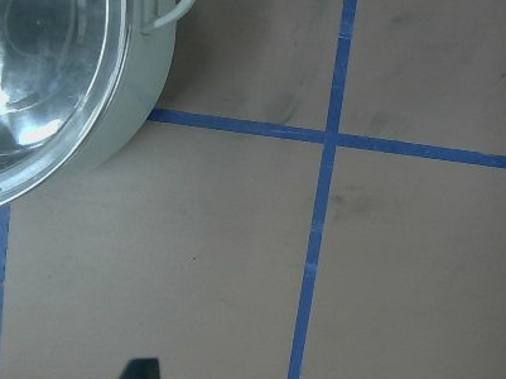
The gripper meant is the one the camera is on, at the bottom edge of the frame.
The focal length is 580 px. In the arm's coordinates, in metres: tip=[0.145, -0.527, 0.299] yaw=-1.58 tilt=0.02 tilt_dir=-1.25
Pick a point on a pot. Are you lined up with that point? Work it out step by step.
Pot: at (33, 12)
Spot straight below the gripper: (301, 193)
Offset right in the picture ~ -0.180 m
Offset up in the picture ~ 0.134 m
Picture right, in the arm's axes = (cos(yaw), sin(yaw)) = (cos(-1.58), sin(-1.58)) = (-0.009, -1.000)
Picture up, in the arm's axes = (-sin(yaw), cos(yaw)) = (1.000, -0.009)
Move = offset right * picture right + offset up * picture up = -0.180 * (-0.009, -1.000) + 0.134 * (1.000, -0.009) = (0.136, 0.179) m
Goal = tip + move = (0.145, -0.527) + (0.136, 0.179) = (0.281, -0.348) m
Distance to move = sqrt(0.136**2 + 0.179**2) = 0.225 m
Lined up (within 0.02 m)? 0.225 >= 0.02, so no
